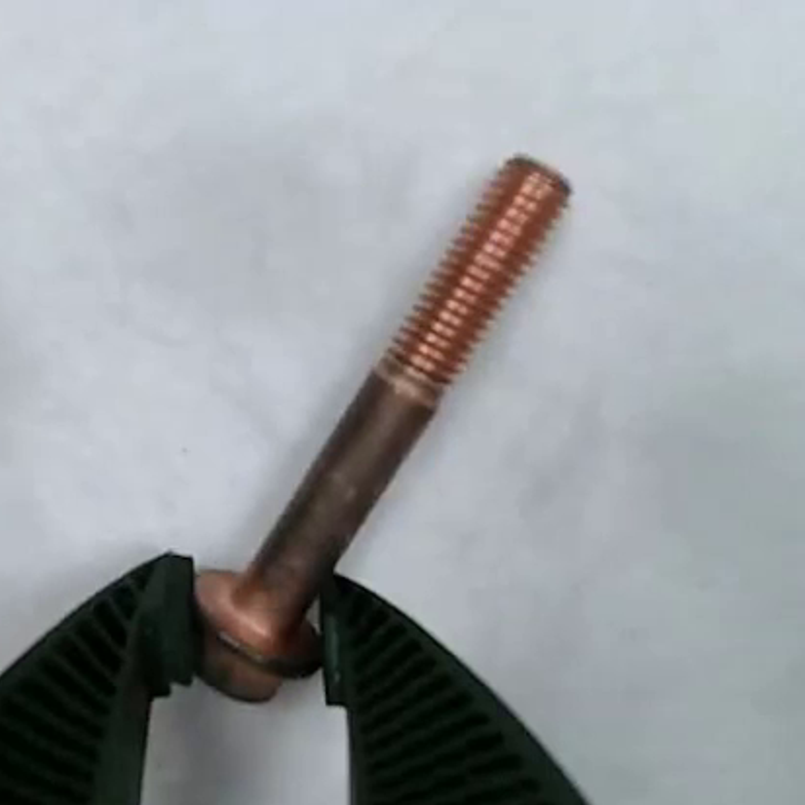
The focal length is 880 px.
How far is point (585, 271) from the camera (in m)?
0.116
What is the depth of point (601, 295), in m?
0.116
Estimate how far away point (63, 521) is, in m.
0.129
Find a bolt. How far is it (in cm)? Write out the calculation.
Position in the image: (381, 418)
Edges: (221, 688), (511, 159)
Size in the image = √((511 − 221)² + (688 − 159)²) = 603 px
True size ≈ 8.1 cm
Distance from the camera = focal length × true size ÷ size in the image = 880 × 8.1 ÷ 603 = 11.8 cm
